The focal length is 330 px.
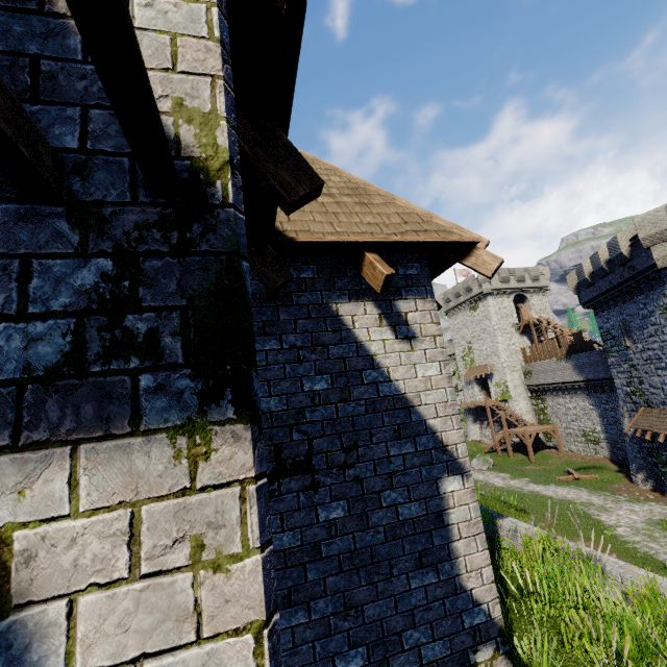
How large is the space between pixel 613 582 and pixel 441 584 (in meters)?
4.71

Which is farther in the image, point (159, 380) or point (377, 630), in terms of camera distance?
point (377, 630)

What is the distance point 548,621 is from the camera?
5.54 metres

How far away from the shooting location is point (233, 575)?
37.0 inches

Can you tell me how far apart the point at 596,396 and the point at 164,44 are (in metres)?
40.4

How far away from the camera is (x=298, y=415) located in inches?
160

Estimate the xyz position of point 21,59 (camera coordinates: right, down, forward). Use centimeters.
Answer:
(-106, -93, 113)

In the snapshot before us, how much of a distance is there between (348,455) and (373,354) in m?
1.32

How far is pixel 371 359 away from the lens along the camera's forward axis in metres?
4.45

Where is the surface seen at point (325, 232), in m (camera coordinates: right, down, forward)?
(-0.10, -1.30, 4.30)

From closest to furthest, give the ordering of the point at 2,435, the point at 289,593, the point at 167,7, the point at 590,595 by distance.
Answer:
the point at 2,435 → the point at 167,7 → the point at 289,593 → the point at 590,595

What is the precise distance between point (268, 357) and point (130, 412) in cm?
316

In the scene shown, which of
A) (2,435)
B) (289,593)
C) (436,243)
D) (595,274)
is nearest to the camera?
(2,435)

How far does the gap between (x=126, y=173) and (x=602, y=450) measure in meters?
42.1

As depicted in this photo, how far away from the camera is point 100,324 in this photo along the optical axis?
3.29ft

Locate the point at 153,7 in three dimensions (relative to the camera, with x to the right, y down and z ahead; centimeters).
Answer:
(-70, -128, 131)

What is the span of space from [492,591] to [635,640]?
2.50 metres

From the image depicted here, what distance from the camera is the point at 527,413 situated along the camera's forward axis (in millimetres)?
40469

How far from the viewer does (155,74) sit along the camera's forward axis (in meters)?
1.24

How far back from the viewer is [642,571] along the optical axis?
6645mm

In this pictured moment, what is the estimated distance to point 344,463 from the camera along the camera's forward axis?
4.06 meters

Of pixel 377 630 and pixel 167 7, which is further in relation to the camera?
pixel 377 630

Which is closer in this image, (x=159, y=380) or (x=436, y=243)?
(x=159, y=380)
